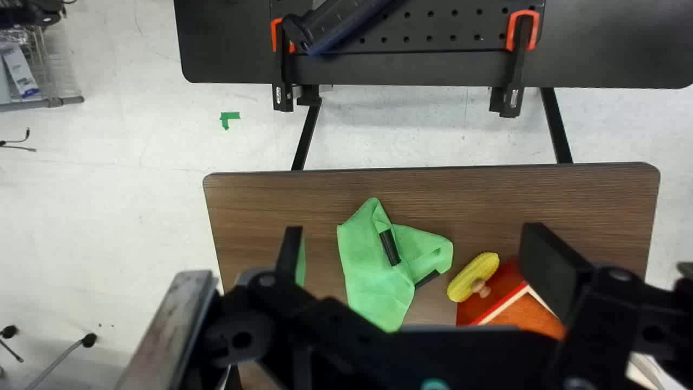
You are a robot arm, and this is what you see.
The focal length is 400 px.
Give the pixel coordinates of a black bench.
x=400, y=70
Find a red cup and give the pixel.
not in frame
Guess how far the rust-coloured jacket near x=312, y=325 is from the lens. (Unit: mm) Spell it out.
no rust-coloured jacket in view
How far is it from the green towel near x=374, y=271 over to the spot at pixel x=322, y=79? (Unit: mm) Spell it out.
two hundred eighty-one millimetres
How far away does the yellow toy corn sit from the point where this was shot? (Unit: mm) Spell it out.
five hundred forty-seven millimetres
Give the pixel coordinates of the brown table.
x=568, y=200
